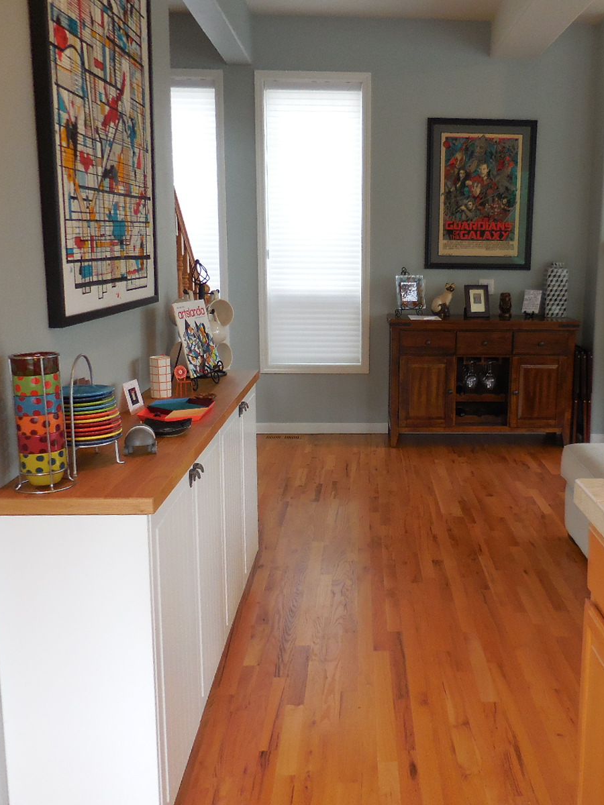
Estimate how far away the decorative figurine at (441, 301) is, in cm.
590.6
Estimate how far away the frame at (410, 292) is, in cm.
588.3
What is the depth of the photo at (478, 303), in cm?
590.3
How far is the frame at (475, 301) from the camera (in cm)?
590.3
